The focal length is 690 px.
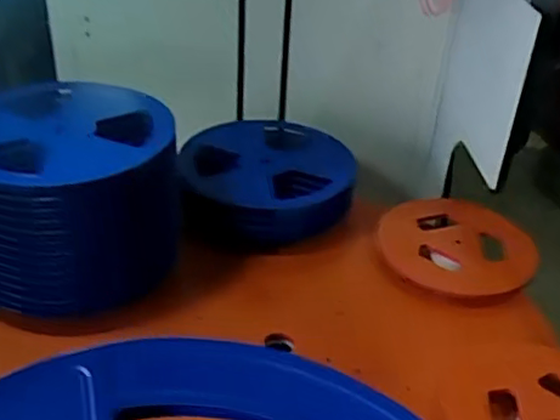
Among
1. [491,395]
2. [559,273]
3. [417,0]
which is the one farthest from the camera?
[559,273]

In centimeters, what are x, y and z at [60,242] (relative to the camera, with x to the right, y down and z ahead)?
(-28.2, 4.1, 88.7)

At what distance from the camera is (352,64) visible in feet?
4.56

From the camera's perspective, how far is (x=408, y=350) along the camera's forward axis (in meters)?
0.98

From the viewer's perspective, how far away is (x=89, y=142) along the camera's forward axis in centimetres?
92.3

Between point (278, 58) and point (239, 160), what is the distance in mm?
339

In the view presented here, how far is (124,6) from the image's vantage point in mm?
1359

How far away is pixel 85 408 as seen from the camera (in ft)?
0.96

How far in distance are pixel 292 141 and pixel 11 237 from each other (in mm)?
534

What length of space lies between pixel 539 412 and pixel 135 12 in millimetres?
1021

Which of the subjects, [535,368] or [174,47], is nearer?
[535,368]

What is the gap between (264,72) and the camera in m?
1.46

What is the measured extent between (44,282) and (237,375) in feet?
2.26

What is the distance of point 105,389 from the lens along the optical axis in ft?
0.98

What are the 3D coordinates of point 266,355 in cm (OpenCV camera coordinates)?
(-0.6, 6.4, 30.4)

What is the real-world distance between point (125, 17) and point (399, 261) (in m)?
0.74

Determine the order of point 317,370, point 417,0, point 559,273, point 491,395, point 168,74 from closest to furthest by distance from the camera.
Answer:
point 317,370 → point 491,395 → point 417,0 → point 168,74 → point 559,273

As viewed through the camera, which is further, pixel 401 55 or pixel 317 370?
pixel 401 55

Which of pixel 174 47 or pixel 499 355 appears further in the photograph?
pixel 174 47

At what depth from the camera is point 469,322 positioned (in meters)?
1.03

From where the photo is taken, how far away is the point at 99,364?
0.990 feet

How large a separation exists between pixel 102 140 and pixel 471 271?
608mm

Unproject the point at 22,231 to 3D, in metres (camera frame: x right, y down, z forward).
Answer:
(-0.324, 0.027, 0.869)
